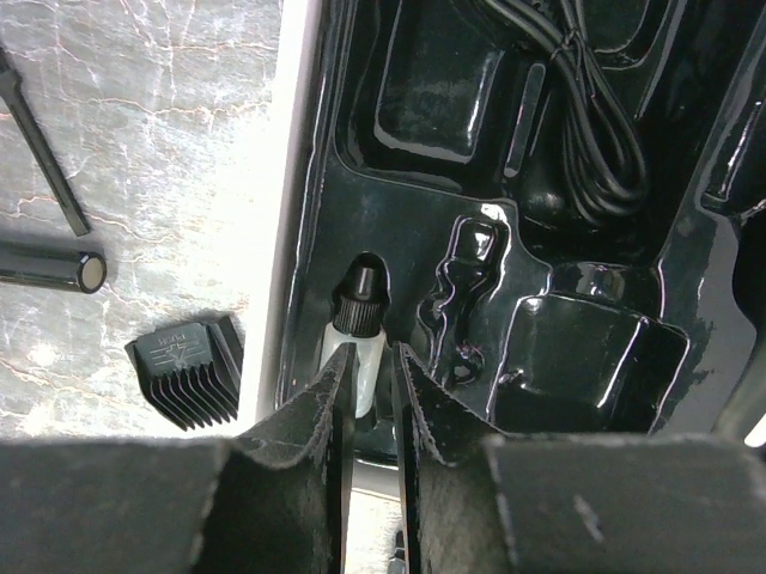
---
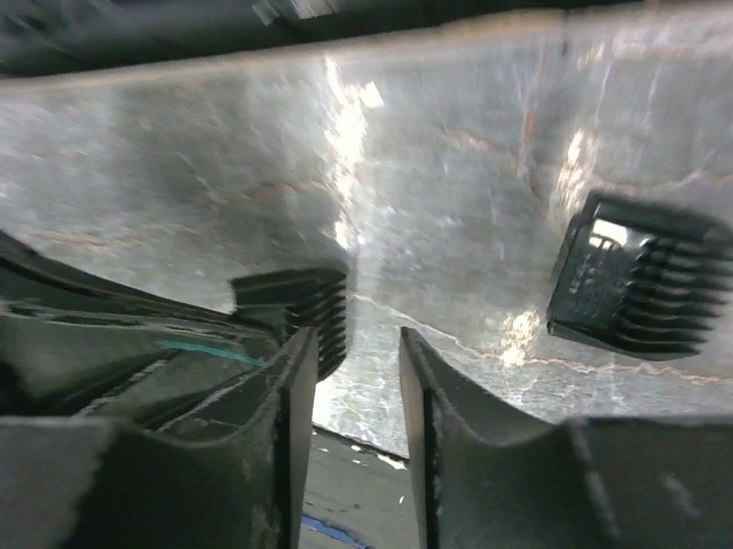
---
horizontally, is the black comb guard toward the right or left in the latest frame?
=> Right
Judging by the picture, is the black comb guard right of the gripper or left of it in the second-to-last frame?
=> Left
